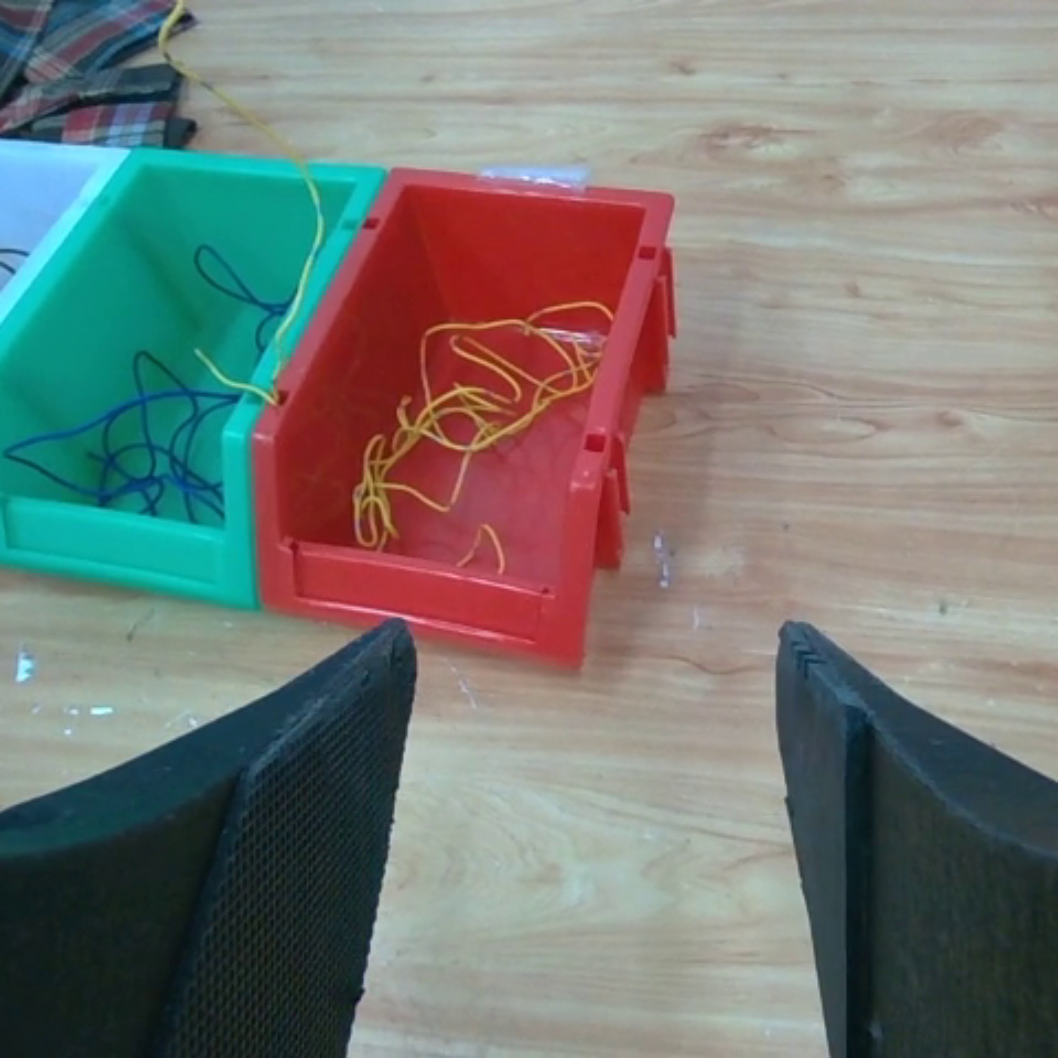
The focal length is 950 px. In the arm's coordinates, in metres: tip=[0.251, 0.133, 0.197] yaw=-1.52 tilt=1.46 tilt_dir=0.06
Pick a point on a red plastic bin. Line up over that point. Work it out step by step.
Red plastic bin: at (477, 252)
Spot straight below the gripper: (668, 906)
Gap right in the picture ≈ -0.073 m
Gap up in the picture ≈ 0.254 m
Picture right, in the arm's axes = (cos(yaw), sin(yaw)) = (cos(-1.52), sin(-1.52)) = (0.051, -0.999)
Picture up, in the arm's axes = (-sin(yaw), cos(yaw)) = (0.999, 0.051)
Move = gap right × picture right + gap up × picture up = -0.073 × (0.051, -0.999) + 0.254 × (0.999, 0.051) = (0.250, 0.086) m
New position = tip + move = (0.251, 0.133) + (0.250, 0.086) = (0.501, 0.219) m
Length of the move = √(0.250² + 0.086²) = 0.264 m
Lined up already (within 0.02 m)? 0.264 ≥ 0.02, so no
